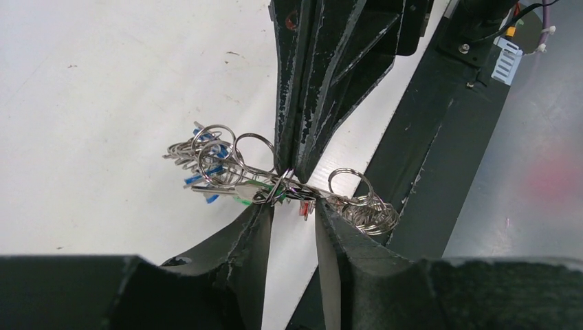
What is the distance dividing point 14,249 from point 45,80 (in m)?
0.216

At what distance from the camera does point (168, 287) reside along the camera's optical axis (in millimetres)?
39

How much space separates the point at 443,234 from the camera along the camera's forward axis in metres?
0.367

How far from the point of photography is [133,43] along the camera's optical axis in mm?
407

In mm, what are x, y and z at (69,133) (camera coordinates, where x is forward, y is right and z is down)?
(372, -285, -43)

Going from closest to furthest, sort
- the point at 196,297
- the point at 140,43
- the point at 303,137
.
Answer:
1. the point at 196,297
2. the point at 303,137
3. the point at 140,43

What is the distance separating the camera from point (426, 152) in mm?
391

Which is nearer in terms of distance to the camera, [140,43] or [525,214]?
[525,214]

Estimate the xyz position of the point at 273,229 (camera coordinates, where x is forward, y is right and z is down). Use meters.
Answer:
(0.358, -0.027, 0.074)

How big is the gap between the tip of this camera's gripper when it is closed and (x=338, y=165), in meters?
0.238

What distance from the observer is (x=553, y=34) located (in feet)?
1.460

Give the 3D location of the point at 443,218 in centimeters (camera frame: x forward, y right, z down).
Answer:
(37.1, 18.5, 6.3)

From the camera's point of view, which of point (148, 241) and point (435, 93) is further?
point (435, 93)

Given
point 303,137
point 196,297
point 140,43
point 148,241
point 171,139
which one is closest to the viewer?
point 196,297

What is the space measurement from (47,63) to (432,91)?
524 mm

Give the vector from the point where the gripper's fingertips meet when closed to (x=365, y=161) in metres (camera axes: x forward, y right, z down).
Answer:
(0.233, 0.090, -0.027)

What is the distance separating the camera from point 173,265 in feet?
0.237

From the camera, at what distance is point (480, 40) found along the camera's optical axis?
42.2 centimetres

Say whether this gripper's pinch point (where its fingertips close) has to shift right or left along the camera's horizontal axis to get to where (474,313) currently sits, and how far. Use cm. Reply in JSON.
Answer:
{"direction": "right", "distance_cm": 2.0}

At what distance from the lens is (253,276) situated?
8.9cm

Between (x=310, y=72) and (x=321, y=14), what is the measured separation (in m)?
0.018

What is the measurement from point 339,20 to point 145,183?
340 mm

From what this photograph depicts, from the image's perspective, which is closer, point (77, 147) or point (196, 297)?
point (196, 297)

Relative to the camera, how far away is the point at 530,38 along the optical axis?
441mm

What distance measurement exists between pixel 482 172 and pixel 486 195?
1.22 inches

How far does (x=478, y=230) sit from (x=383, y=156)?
148 mm

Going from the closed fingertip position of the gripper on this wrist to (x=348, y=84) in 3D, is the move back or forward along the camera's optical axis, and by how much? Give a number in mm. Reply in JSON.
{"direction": "back", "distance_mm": 21}
